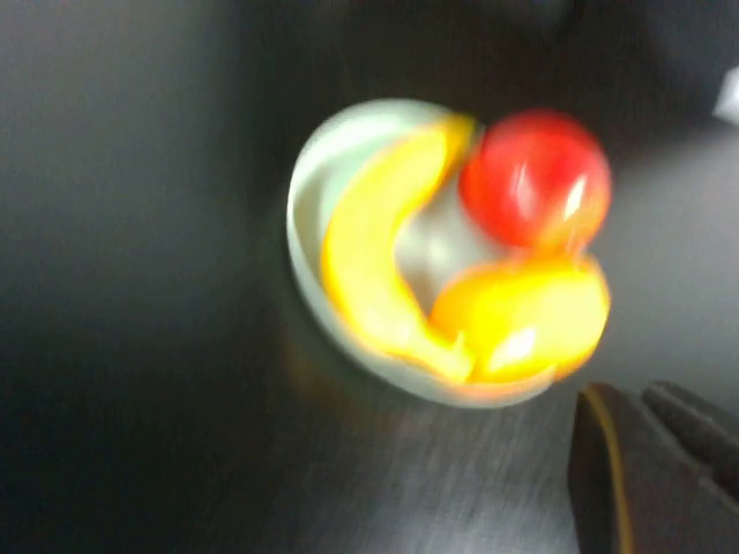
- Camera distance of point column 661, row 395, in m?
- 0.104m
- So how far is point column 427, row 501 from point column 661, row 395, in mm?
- 235mm
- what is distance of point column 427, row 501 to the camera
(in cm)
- 32.4cm
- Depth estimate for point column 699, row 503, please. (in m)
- 0.069m
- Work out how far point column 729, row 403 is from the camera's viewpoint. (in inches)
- 15.8in
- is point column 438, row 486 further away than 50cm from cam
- No
